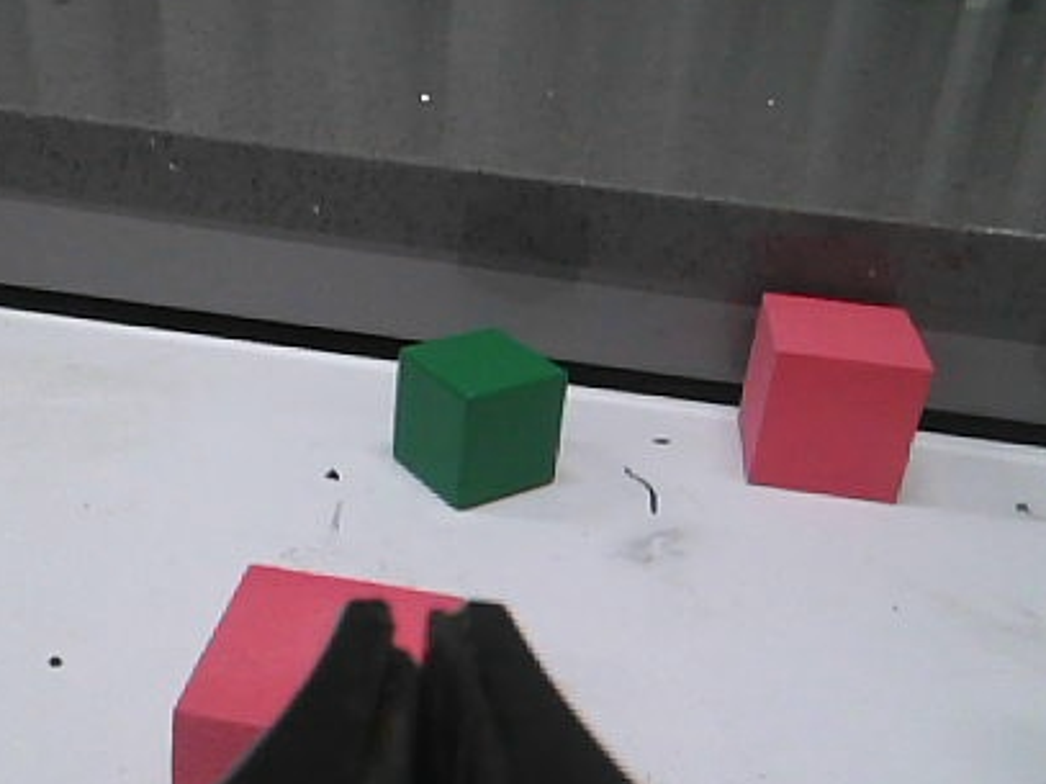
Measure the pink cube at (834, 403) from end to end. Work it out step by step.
True span ≈ 8.0 cm
Endpoints: (822, 492), (849, 304)
Span in the image = √((849 − 822)² + (492 − 304)²) = 190 px
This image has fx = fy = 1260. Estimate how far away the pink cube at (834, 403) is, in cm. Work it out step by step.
Distance from the camera = focal length × true span / span in the image = 1260 × 8.0 / 190 = 53.1 cm
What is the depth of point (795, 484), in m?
0.510
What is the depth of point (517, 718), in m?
0.096
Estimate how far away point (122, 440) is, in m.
0.504
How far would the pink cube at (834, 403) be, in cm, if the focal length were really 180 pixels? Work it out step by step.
Distance from the camera = focal length × true span / span in the image = 180 × 8.0 / 190 = 7.6 cm
